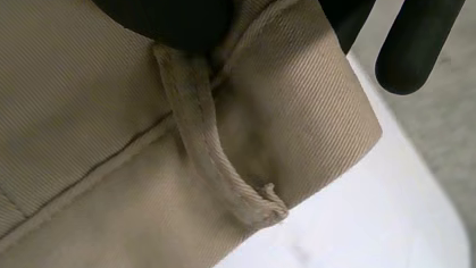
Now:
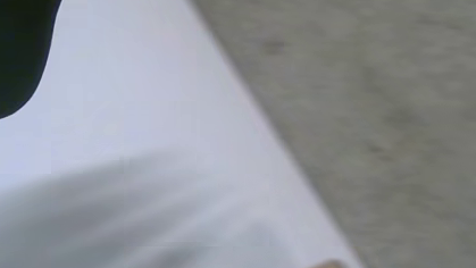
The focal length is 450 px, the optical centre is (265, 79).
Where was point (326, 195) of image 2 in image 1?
[393, 103]
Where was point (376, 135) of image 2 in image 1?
[447, 47]
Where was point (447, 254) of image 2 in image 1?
out of view
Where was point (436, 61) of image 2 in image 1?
out of view
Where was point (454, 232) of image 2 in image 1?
out of view
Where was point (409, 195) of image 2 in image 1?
out of view
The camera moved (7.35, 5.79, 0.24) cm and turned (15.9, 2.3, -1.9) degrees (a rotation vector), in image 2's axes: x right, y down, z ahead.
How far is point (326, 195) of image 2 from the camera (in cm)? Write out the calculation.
In image 1: (393, 103)
Lens distortion: small
Corrected for the turn = (393, 103) rotated by (-15.9, -2.3, 1.9) degrees = (377, 237)
Parallax in x = 377 - 326 = 51 px
Pixels from centre = 377 - 265 = 112 px
Depth = (focal length * move right - pixels from centre * move ahead) / parallax = (450 * 7.35 - 112 * 0.24) / 51 = (3307.5 - 26.88) / 51 = 3280.62 / 51 = 64.3 cm
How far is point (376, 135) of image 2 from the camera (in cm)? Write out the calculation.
In image 1: (447, 47)
Lens distortion: small
Corrected for the turn = (447, 47) rotated by (-15.9, -2.3, 1.9) degrees = (429, 179)
Parallax in x = 429 - 376 = 53 px
Pixels from centre = 429 - 265 = 164 px
Depth = (focal length * move right - pixels from centre * move ahead) / parallax = (450 * 7.35 - 164 * 0.24) / 53 = (3307.5 - 39.36) / 53 = 3268.14 / 53 = 61.7 cm
